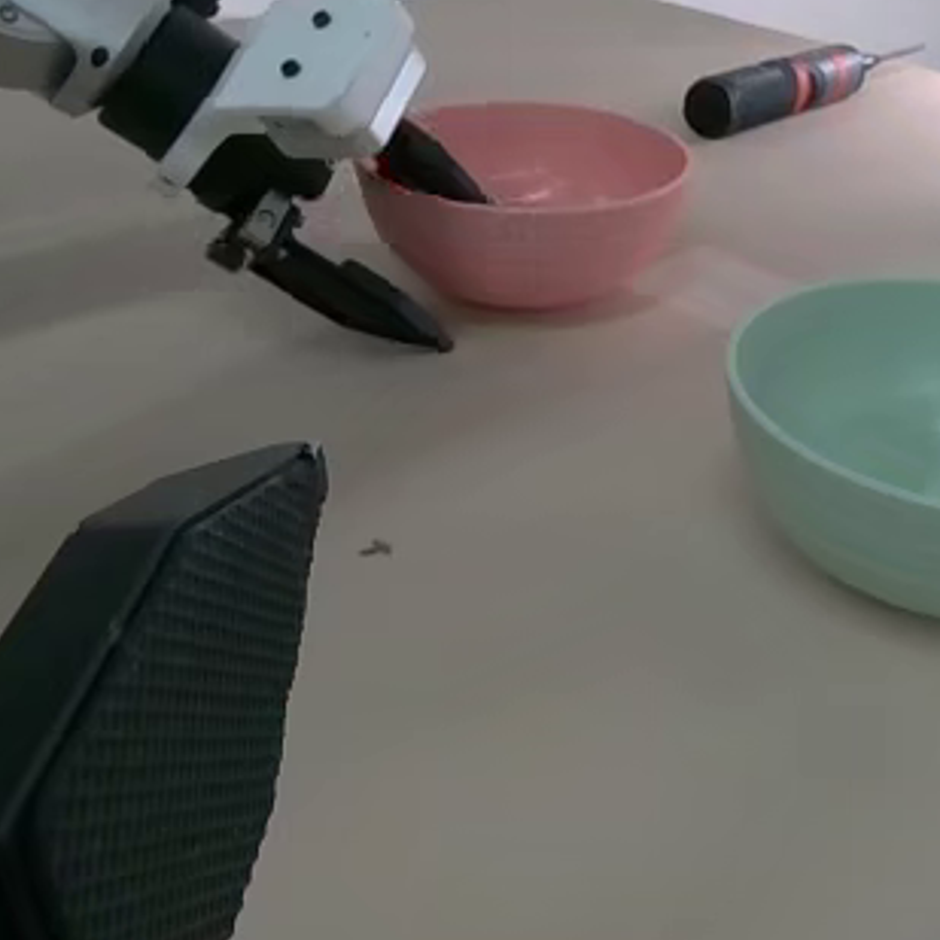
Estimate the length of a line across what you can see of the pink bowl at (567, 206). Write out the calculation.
True size ≈ 11.2 cm
Endpoints: (369, 206), (679, 206)
Size in the image = 679 − 369 = 310 px
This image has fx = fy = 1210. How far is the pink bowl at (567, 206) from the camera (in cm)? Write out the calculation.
Depth = focal length × true size / size in the image = 1210 × 11.2 / 310 = 43.7 cm
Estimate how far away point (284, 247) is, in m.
0.393
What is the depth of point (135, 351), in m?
0.409
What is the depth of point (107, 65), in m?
0.354
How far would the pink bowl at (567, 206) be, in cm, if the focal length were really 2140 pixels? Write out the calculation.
Depth = focal length × true size / size in the image = 2140 × 11.2 / 310 = 77.3 cm
